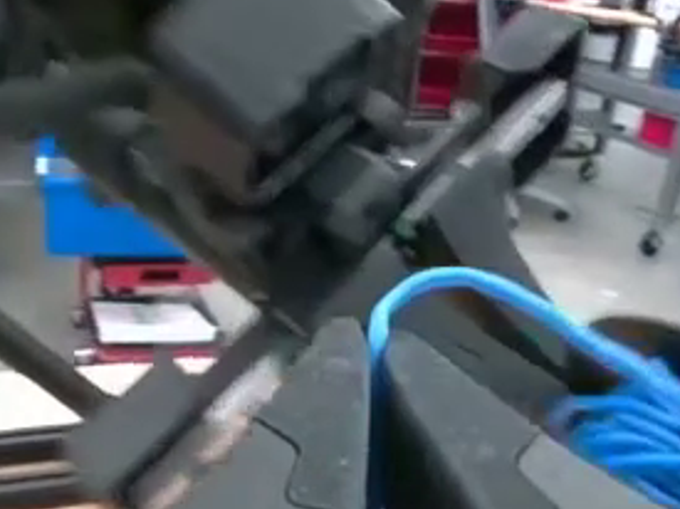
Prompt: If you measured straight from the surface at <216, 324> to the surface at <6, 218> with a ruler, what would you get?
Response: 1.18 meters

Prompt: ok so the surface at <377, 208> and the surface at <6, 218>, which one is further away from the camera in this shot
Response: the surface at <6, 218>

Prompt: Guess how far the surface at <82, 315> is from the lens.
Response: 2.17 meters

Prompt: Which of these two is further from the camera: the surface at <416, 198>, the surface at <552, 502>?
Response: the surface at <416, 198>

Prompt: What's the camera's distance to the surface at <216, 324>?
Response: 2.14 meters

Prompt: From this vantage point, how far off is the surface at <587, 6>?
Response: 3.70 meters

